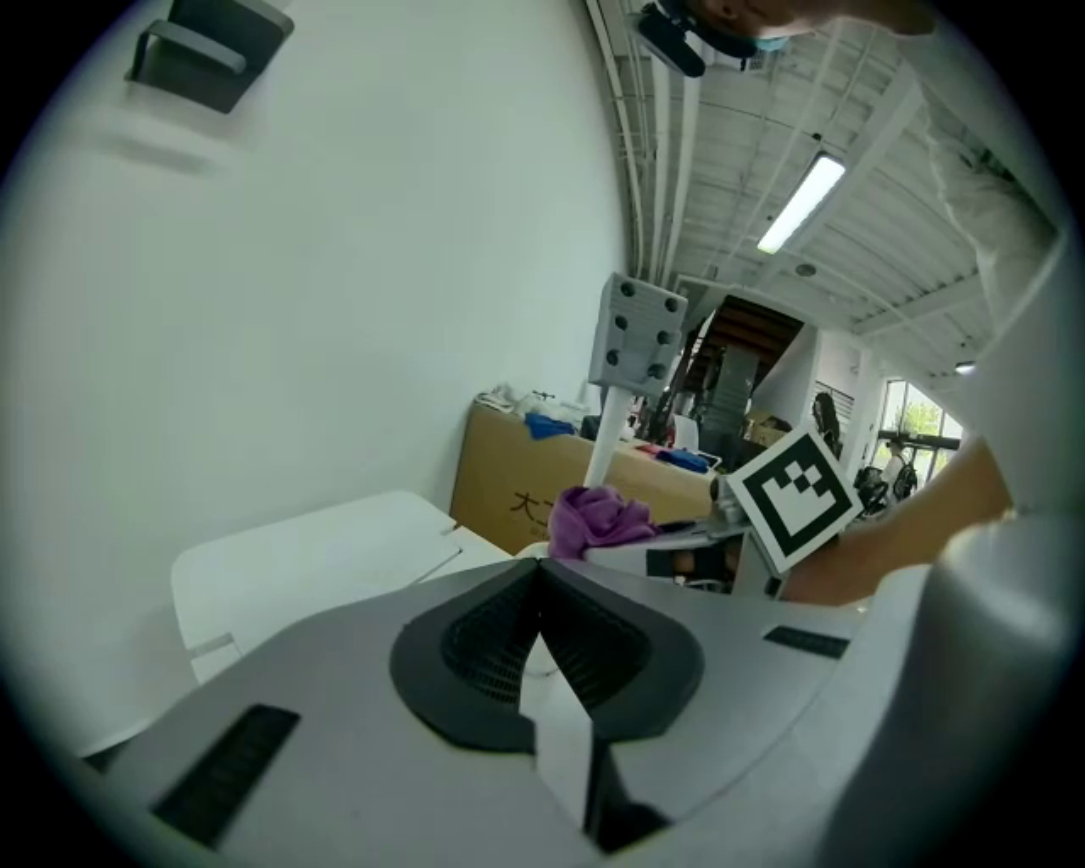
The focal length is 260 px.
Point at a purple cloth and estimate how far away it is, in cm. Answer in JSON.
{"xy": [585, 516], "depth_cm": 19.8}
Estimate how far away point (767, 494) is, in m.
0.114
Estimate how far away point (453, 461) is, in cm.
76.8
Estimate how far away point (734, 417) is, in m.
2.832
